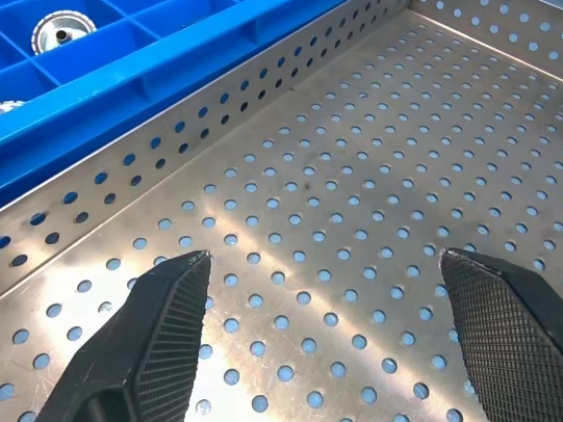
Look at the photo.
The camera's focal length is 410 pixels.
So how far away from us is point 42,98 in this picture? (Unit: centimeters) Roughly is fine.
18 cm
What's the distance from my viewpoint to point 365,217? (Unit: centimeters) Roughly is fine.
23 cm
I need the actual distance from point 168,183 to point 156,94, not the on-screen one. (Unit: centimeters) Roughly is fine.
5 cm
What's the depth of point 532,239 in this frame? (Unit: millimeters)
235 mm
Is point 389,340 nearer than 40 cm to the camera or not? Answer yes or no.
yes
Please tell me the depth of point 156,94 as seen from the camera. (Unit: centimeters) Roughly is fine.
22 cm
